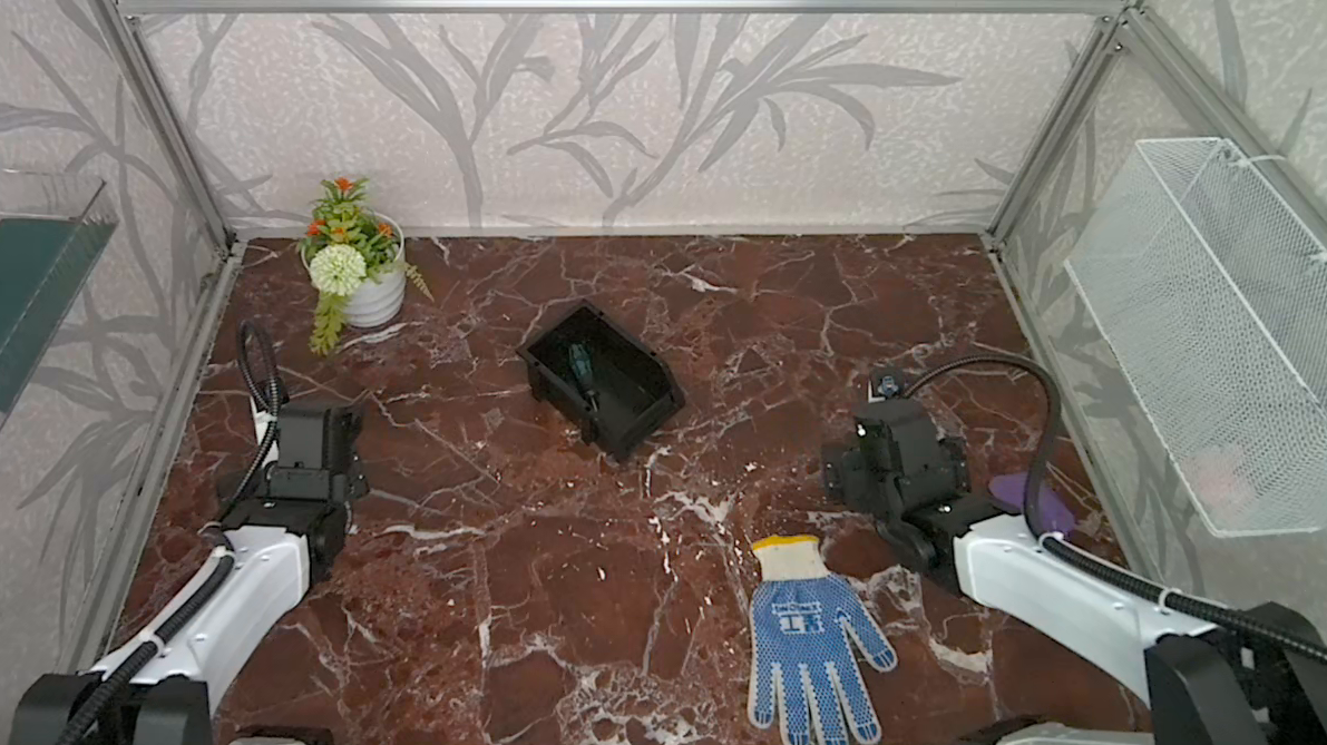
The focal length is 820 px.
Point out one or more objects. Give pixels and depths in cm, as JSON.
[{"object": "blue dotted work glove", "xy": [808, 626], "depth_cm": 86.1}, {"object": "potted artificial plant", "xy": [351, 254], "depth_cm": 99.0}]
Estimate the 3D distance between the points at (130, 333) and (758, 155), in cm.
87.9
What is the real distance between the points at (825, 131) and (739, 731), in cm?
77.1
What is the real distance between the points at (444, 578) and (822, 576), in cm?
41.4
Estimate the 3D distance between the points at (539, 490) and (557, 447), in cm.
5.9
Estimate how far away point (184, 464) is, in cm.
99.4
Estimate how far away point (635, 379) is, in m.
1.04
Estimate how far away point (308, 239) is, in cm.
102.4
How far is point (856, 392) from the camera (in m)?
1.06
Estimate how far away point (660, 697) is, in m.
0.82
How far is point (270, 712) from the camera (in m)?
0.81
